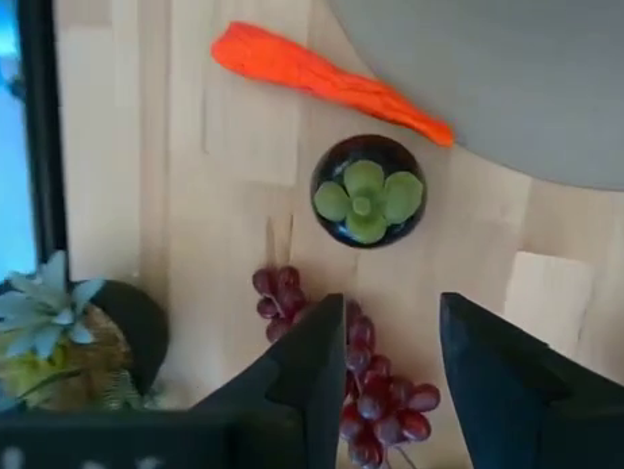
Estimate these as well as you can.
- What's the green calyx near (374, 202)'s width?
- 4.2 centimetres
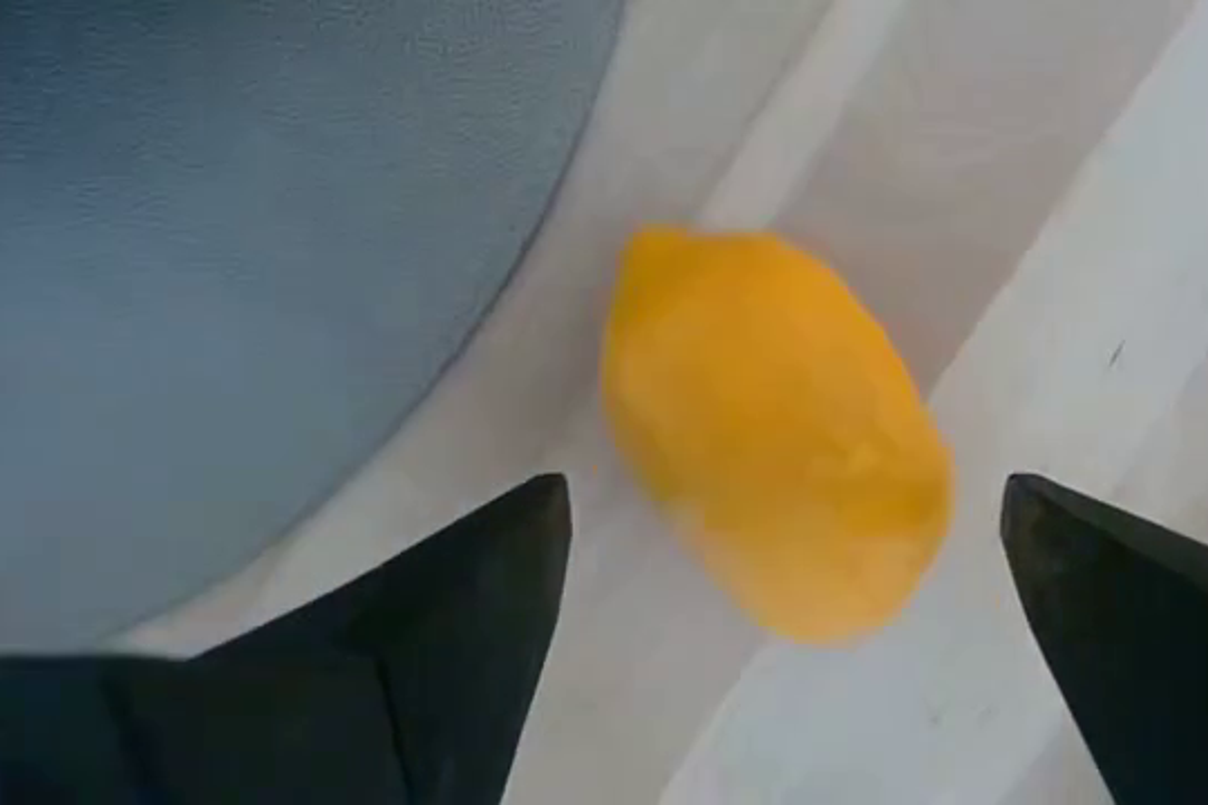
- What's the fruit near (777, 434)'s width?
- 4.5 centimetres
